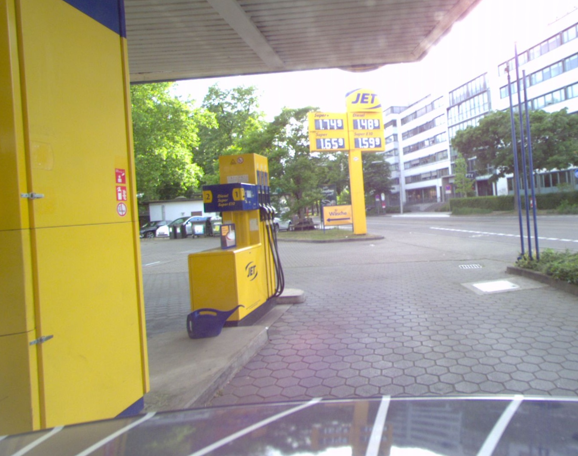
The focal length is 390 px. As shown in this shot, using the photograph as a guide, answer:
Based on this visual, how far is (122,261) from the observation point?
3021 mm

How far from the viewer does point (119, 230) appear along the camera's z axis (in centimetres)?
302

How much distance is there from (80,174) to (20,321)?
88 cm

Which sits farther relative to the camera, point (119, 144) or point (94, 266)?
point (119, 144)

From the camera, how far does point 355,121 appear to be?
20.4 m

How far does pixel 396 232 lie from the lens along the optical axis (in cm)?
2345

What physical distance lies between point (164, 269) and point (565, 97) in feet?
142

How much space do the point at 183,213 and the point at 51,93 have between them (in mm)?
38207

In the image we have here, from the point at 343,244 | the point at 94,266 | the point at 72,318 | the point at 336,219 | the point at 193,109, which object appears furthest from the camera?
the point at 193,109

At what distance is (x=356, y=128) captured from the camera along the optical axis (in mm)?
20321

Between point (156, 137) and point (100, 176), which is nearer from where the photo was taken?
point (100, 176)

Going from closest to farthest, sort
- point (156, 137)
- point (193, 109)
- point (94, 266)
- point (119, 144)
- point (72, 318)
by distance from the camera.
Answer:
point (72, 318) < point (94, 266) < point (119, 144) < point (156, 137) < point (193, 109)

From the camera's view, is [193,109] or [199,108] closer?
[199,108]

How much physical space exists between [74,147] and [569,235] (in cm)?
1733

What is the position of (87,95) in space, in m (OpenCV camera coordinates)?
(-1.21, -0.85, 2.82)

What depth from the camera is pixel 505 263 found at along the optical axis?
9.47 meters

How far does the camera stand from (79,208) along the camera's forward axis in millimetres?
2726

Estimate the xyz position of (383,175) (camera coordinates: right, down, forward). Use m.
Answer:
(16.79, -9.05, 66.21)

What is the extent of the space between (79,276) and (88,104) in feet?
3.53

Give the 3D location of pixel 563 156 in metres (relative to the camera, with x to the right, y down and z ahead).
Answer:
(20.59, -5.30, 25.22)

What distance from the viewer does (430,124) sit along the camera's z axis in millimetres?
66971

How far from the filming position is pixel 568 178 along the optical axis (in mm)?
37310

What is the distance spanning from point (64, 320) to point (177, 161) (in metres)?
38.5
